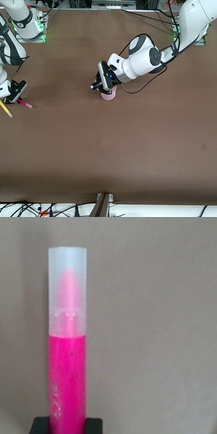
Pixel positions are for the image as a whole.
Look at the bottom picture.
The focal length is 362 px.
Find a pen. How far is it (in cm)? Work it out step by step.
Position in the image: (64, 393)
Opposite edges: (49, 389), (86, 389)
Size in the image = 86 - 49 = 37 px
Physical size ≈ 1.5 cm
Depth = focal length * physical size / size in the image = 362 * 1.5 / 37 = 14.7 cm
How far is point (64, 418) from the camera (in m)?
0.144
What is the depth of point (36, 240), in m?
0.168
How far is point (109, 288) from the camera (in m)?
0.173
